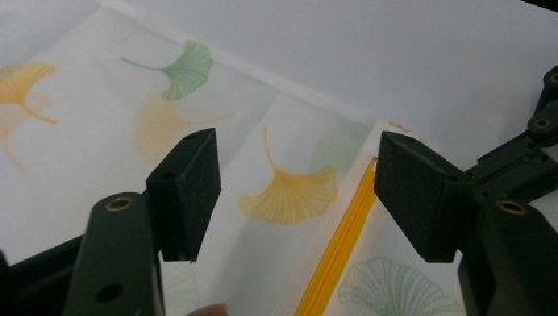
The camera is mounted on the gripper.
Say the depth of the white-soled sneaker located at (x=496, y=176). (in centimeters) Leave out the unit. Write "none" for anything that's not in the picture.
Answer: none
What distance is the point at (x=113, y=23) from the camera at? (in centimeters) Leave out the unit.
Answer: 22.0
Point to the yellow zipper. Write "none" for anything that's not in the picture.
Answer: (x=336, y=253)
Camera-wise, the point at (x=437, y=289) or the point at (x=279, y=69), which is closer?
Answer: point at (x=437, y=289)
